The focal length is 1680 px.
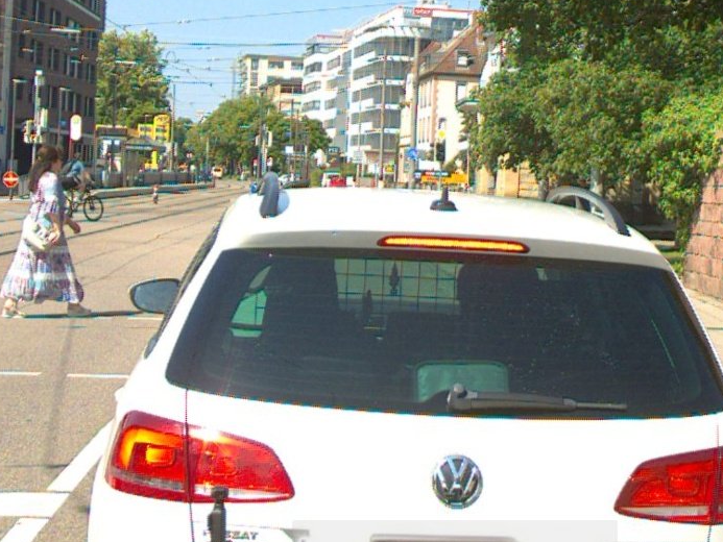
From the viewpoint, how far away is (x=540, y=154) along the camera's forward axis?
52341 millimetres

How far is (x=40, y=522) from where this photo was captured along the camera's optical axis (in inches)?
278

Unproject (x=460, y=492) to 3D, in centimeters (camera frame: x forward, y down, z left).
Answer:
(363, 45, -21)

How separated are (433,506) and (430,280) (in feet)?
1.70

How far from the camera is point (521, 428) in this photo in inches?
146

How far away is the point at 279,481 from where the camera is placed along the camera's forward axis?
3.71 m

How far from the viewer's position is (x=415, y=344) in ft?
12.5

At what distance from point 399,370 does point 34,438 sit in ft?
19.8

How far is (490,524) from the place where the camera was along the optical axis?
3609 millimetres

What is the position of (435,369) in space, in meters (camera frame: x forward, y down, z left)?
(3.82, 0.21, -0.17)

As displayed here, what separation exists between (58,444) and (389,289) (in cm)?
569

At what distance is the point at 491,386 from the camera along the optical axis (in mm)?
3713

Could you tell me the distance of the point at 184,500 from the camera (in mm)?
3760

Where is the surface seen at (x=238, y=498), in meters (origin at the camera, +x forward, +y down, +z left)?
(3.69, 0.47, 0.27)

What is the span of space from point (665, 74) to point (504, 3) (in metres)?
12.4

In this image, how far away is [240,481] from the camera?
3.78 m

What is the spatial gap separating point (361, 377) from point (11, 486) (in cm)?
461
